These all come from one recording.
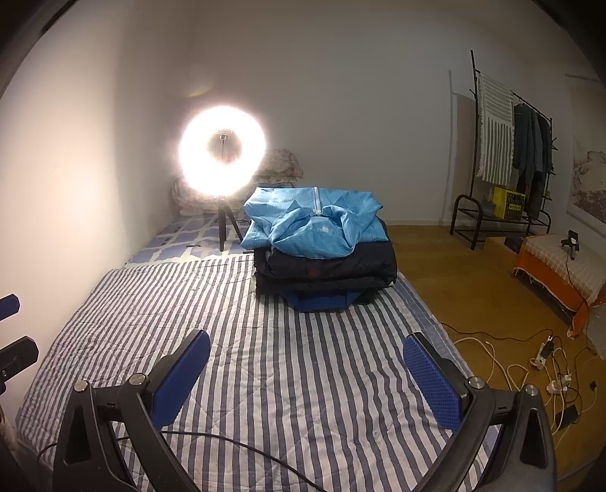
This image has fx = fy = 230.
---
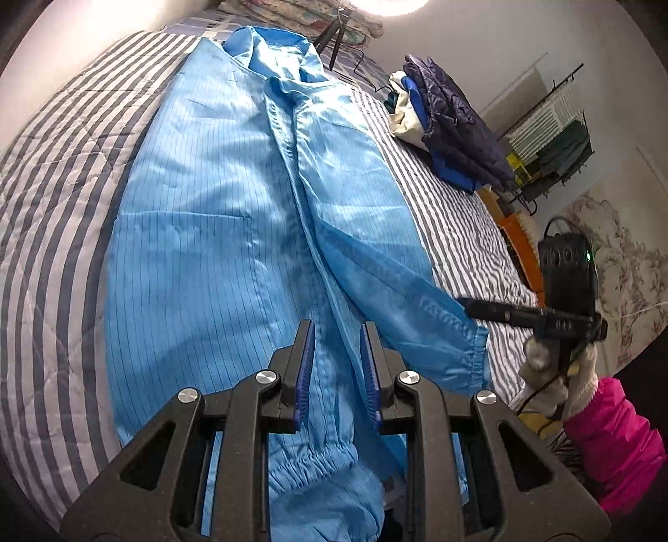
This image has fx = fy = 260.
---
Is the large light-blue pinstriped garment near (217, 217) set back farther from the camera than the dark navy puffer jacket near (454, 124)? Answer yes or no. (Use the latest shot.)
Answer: no
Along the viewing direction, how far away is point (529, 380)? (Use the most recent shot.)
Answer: Point (529, 380) sits about 8.9in away.
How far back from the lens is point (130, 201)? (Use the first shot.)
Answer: That's 30.8in.
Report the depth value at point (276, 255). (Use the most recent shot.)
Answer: It's 7.2in away.
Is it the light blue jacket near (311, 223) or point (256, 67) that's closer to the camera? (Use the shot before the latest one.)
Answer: The light blue jacket near (311, 223).
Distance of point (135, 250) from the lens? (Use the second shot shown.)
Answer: About 4.5in from the camera.
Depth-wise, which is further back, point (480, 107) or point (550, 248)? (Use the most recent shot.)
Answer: Point (480, 107) is farther.
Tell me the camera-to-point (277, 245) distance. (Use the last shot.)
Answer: The camera is 7.3in from point (277, 245).
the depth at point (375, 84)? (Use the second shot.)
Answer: 29.6in, roughly.
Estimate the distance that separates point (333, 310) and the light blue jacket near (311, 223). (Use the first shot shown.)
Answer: roughly 7.0in
